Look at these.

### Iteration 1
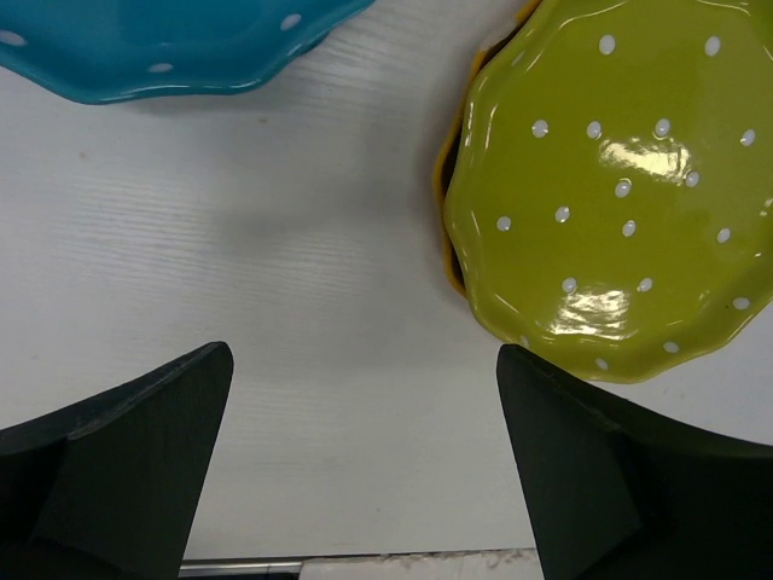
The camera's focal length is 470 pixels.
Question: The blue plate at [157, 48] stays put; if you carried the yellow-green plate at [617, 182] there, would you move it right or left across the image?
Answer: left


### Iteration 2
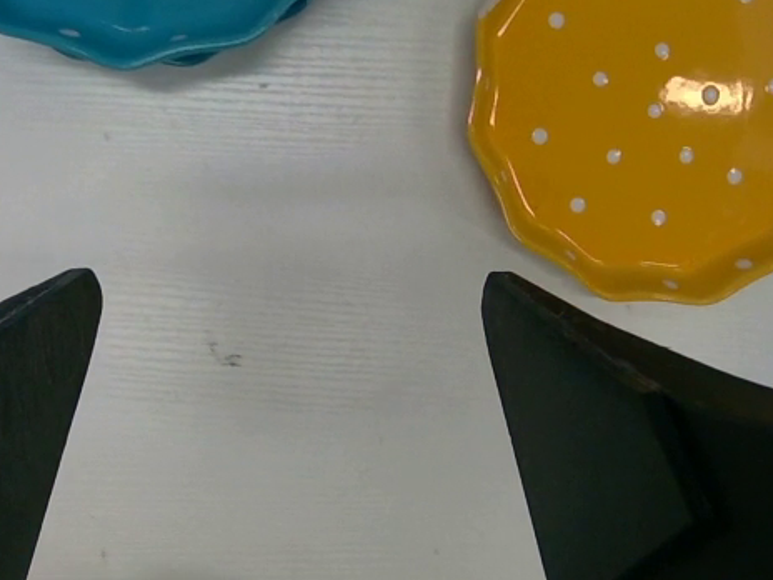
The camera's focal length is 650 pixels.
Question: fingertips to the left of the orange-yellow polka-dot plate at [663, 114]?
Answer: yes

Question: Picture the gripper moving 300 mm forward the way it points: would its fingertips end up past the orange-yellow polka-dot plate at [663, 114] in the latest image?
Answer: yes

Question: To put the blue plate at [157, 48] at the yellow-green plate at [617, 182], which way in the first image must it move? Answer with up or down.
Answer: down

